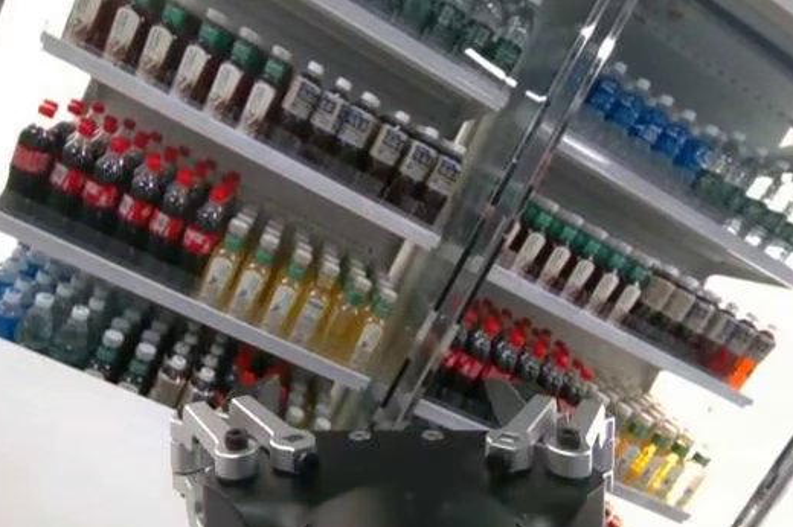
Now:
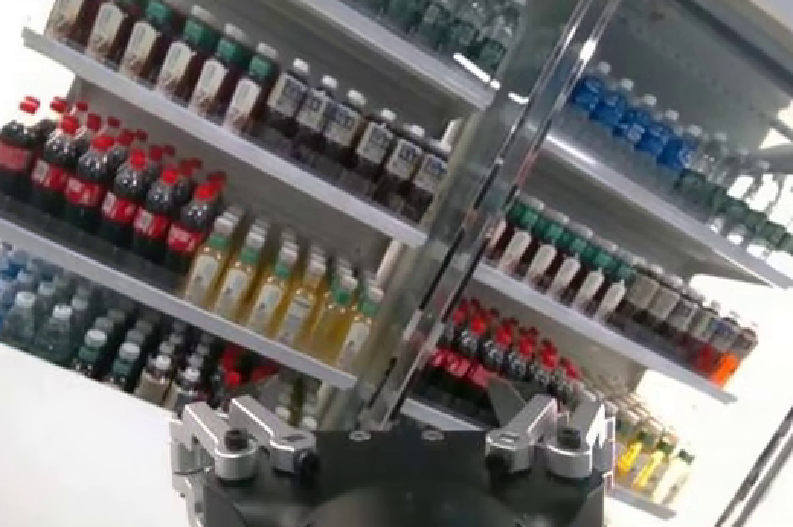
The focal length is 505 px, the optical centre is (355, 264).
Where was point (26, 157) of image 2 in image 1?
[45, 160]
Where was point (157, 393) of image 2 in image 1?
[173, 393]
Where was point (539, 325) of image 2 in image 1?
[552, 326]
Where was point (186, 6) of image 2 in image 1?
[201, 10]
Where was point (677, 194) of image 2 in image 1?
[694, 195]
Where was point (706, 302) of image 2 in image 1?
[723, 304]
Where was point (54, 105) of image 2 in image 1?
[71, 108]
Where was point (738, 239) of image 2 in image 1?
[756, 241]
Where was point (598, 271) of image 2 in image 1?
[613, 273]
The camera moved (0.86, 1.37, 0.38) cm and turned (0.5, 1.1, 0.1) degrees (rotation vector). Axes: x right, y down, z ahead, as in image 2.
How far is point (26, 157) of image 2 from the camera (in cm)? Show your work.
Match in image 1: (45, 160)
Lens distortion: small
Corrected for the turn = (45, 160) rotated by (-0.5, -1.1, -0.1) degrees = (32, 164)
Parallax in y = 164 - 157 = 7 px, too small to triangulate
Depth ~ 96.8 cm
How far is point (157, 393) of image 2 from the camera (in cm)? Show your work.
Match in image 1: (173, 393)
Lens distortion: small
Corrected for the turn = (173, 393) rotated by (-0.5, -1.1, -0.1) degrees = (162, 399)
Parallax in y = 399 - 393 = 6 px, too small to triangulate
Depth ~ 107.0 cm
